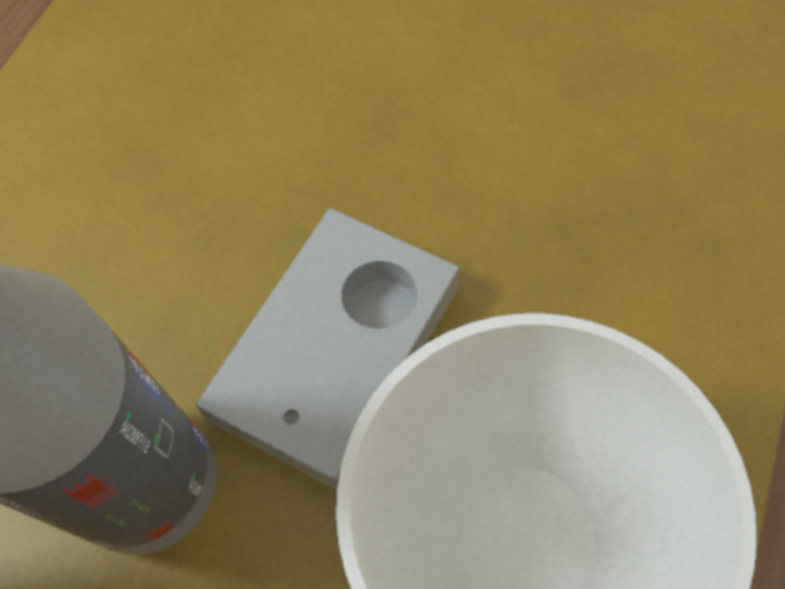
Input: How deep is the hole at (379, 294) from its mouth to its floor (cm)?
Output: 1.6 cm.
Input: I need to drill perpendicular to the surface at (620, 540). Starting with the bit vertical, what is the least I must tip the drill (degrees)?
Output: 45°.
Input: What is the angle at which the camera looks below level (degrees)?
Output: 63°.
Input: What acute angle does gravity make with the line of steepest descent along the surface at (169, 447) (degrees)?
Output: 0°.
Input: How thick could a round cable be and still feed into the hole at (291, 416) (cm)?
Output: 0.6 cm.
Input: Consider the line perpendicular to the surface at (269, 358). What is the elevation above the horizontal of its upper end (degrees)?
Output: 90°.
